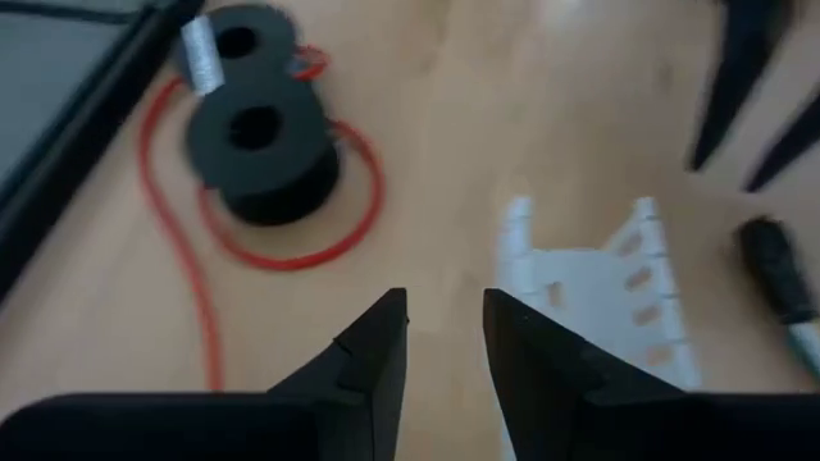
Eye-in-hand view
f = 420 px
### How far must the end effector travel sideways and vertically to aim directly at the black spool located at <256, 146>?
0.078 m to the left and 0.030 m up, then it's aligned.

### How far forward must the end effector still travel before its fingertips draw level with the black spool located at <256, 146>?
That'd be 0.085 m.

